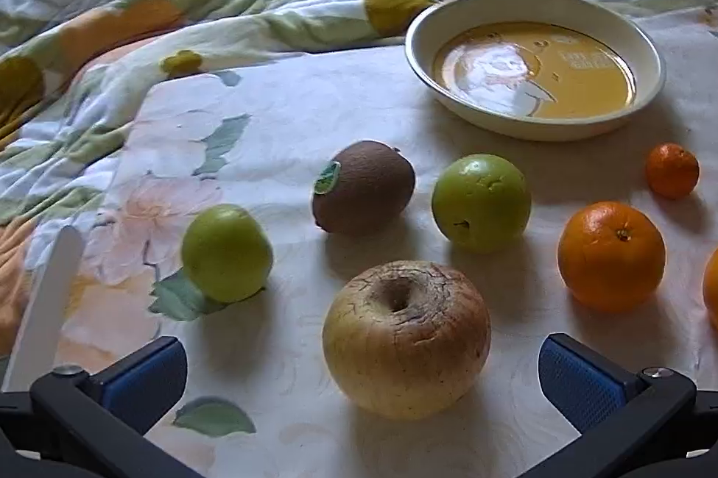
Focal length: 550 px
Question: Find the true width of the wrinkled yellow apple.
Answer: Approximately 6.9 cm

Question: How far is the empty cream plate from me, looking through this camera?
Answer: Approximately 36.6 cm

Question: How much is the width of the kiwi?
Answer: Approximately 4.8 cm

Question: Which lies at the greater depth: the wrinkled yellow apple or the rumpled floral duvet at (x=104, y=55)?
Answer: The rumpled floral duvet

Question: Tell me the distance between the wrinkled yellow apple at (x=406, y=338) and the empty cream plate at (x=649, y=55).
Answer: Approximately 31.0 cm

